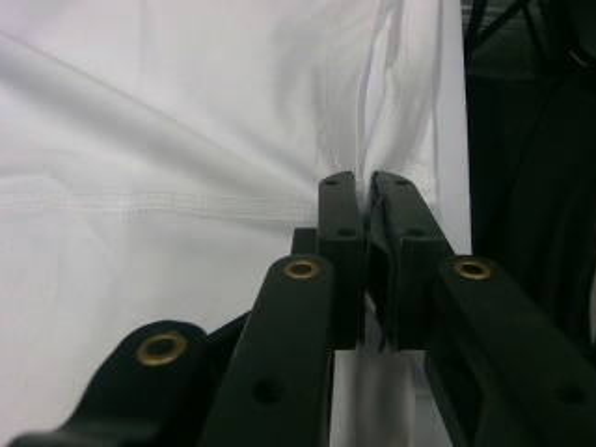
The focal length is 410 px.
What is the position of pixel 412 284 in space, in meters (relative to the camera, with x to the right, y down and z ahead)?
(0.023, 0.012, 0.080)

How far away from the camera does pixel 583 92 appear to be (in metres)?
0.222

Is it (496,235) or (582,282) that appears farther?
(496,235)

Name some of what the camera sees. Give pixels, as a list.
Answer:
- white cloth [125, 140]

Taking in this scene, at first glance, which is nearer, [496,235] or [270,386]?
[270,386]

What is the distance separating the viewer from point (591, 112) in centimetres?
21.1

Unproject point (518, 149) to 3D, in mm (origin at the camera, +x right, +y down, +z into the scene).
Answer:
(127, -42, 222)

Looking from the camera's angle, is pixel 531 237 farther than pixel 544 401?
Yes

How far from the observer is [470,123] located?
0.239m

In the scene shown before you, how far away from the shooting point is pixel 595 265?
0.565ft

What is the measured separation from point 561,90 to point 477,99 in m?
0.048

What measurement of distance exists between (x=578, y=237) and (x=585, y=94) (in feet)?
0.322

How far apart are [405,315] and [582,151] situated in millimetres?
185

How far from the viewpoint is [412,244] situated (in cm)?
7.8

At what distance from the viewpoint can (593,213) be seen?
0.180 meters

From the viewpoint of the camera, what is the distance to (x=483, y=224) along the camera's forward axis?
21.7 cm

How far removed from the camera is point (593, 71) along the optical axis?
234 mm
